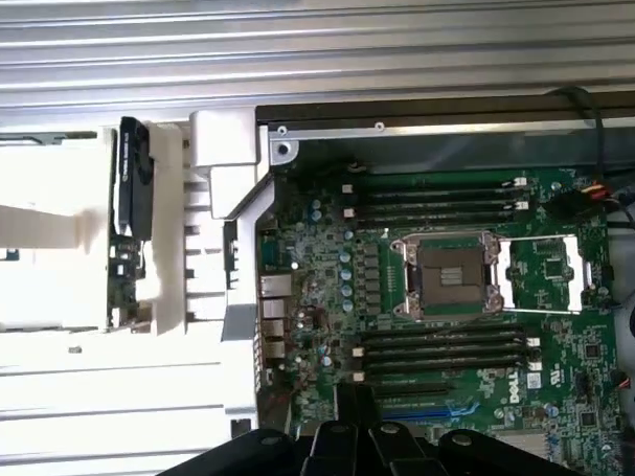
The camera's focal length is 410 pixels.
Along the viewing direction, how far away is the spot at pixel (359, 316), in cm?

35.9 cm

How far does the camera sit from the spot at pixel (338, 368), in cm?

35.7 cm

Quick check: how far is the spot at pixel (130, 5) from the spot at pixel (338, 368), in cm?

39.1 cm

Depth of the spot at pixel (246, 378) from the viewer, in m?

0.206 m

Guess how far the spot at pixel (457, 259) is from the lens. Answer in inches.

14.1 in

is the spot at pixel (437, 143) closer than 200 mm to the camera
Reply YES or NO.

NO

